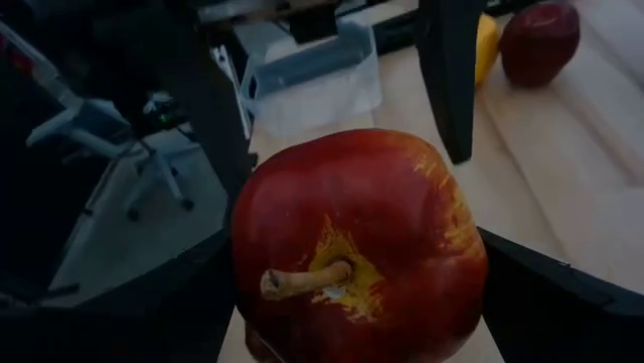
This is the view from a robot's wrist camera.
For the jaws to point directly at the red fruit located at <352, 217>, the camera frame direction is up.
Laterally, the red fruit located at <352, 217> lies away from the gripper tips by 0.004m to the left.
